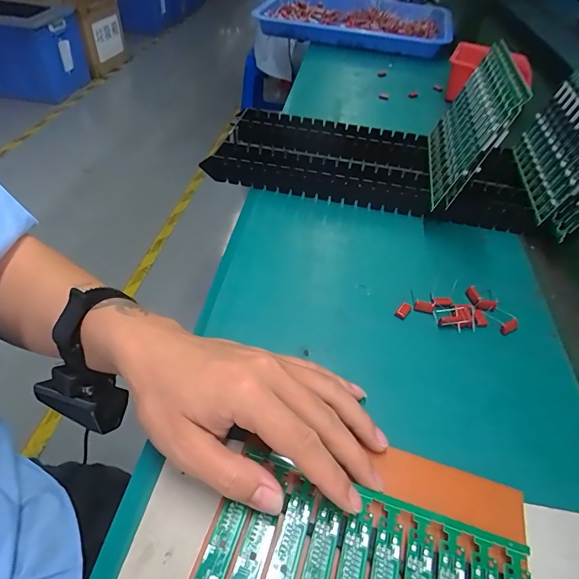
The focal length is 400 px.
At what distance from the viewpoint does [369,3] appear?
37.32 inches

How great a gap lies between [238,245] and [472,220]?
0.257 metres

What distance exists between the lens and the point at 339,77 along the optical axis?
74.7 centimetres

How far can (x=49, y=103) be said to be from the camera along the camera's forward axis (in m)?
1.913

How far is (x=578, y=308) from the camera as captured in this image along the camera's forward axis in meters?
0.357

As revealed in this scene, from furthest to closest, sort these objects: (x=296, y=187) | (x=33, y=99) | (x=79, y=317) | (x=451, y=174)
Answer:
(x=33, y=99) → (x=296, y=187) → (x=451, y=174) → (x=79, y=317)

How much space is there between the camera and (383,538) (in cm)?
21.6

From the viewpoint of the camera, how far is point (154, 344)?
25.4 cm

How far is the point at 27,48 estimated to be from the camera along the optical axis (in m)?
1.885

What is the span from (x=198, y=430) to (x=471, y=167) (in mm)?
329

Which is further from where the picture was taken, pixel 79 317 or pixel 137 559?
pixel 79 317

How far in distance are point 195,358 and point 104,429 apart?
112mm

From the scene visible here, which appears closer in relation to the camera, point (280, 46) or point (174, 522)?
point (174, 522)

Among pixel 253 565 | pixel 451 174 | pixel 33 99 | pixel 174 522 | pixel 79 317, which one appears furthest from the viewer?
pixel 33 99

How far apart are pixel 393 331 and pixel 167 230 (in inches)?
53.20

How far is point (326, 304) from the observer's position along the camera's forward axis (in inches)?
13.59

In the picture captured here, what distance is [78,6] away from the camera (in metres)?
2.096

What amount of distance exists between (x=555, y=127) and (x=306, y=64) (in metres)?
0.530

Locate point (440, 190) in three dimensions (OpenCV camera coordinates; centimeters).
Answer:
(15.1, -9.8, 39.4)

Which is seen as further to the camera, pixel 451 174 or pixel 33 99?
pixel 33 99

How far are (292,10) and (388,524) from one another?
1016 mm

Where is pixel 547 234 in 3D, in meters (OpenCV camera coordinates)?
(0.265, -0.056, 0.405)

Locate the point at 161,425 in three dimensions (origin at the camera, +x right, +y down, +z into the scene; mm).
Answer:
(-73, 77, 224)
